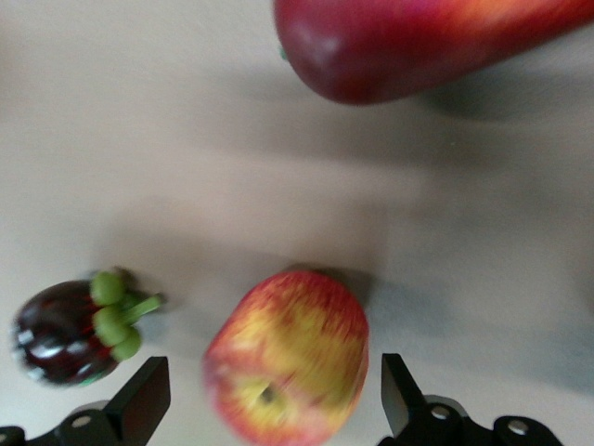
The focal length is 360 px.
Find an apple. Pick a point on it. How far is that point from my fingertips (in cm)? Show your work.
Where the fingertips would meet: pixel (277, 363), depth ≈ 16.4 cm
Apple: pixel (285, 362), depth ≈ 13.9 cm
Forward = object depth − fingertip depth = 13.9 − 16.4 = -2.5 cm
Right of the fingertips ≈ 0.5 cm
Down from the fingertips ≈ -1.0 cm
Total distance = √(forward² + right² + down²) = √((-2.5)² + 0.5² + (-1.0)²) = 2.7 cm
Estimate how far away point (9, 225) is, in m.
0.232
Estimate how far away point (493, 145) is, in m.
0.135
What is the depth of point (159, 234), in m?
0.201
